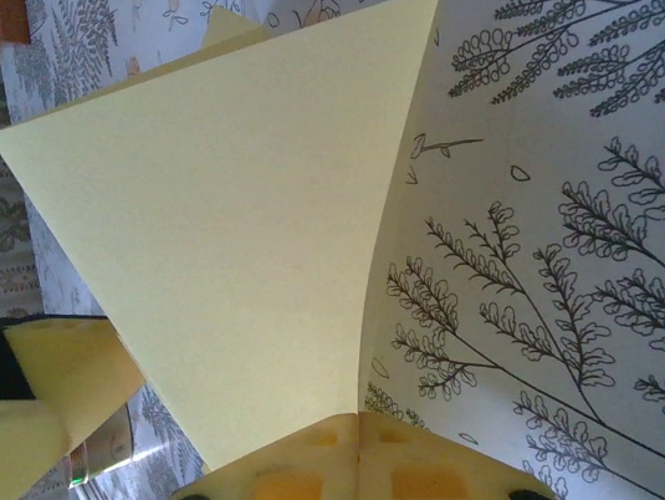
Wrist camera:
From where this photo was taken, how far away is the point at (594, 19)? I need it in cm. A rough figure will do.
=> I'd estimate 7 cm.
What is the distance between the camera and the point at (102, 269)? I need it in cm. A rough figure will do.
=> It's about 11 cm away.
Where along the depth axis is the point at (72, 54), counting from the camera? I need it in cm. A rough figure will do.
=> It's about 31 cm away.
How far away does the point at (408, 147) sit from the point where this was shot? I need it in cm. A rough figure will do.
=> Depth: 10 cm.
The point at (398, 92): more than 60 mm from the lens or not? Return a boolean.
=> true
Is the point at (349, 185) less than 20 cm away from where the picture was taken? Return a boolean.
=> true
